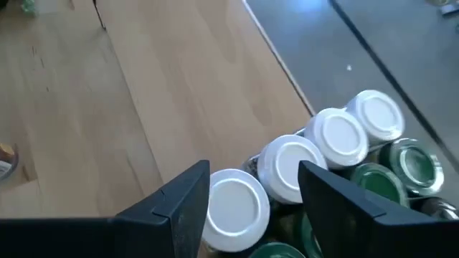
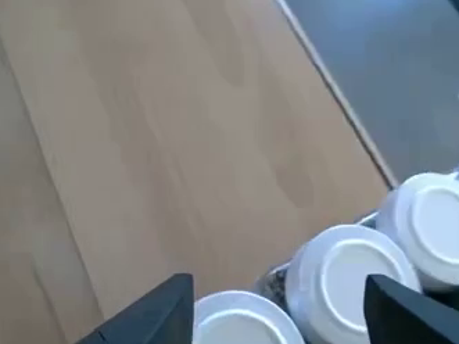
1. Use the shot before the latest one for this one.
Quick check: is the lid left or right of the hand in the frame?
Right.
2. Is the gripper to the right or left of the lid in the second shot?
Left.
